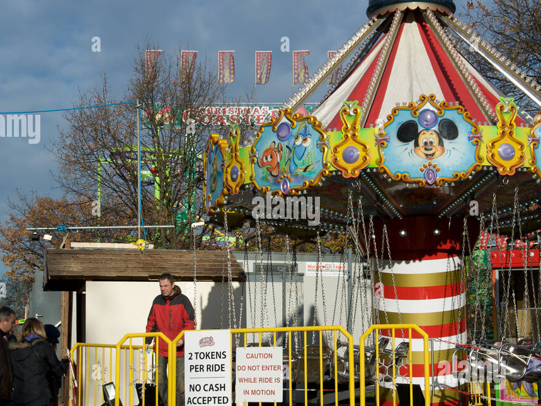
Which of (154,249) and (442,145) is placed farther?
(154,249)

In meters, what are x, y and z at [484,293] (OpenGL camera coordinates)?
(4.60, -1.95, -15.66)

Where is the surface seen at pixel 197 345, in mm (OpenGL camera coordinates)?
(-733, -1430, -7317)

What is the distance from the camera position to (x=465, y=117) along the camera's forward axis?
8034 mm

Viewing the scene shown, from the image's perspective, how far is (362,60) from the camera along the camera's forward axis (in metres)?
10.8

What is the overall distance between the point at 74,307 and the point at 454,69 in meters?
9.59

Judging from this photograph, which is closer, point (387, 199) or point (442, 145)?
point (442, 145)

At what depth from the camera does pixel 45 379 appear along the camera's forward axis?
7.46 meters

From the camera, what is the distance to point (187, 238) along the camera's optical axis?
1068 inches

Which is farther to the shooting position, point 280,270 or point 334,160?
point 280,270

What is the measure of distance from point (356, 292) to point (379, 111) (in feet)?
42.2

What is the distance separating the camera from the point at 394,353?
305 inches

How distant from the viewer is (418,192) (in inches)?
364

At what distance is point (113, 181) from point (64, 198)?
909cm

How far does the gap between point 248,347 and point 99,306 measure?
792 cm

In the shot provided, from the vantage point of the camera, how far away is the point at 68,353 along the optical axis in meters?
11.0

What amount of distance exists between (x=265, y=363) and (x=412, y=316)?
10.6ft

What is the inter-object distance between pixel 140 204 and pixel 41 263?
13044mm

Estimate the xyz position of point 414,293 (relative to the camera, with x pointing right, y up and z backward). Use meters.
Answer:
(1.92, -1.21, -9.74)

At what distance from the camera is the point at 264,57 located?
3955 centimetres

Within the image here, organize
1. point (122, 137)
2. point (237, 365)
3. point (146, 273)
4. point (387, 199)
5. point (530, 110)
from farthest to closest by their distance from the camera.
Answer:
point (122, 137) > point (530, 110) > point (146, 273) > point (387, 199) > point (237, 365)

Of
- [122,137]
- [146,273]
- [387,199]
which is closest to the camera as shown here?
[387,199]

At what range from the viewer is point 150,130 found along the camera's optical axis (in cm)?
2587
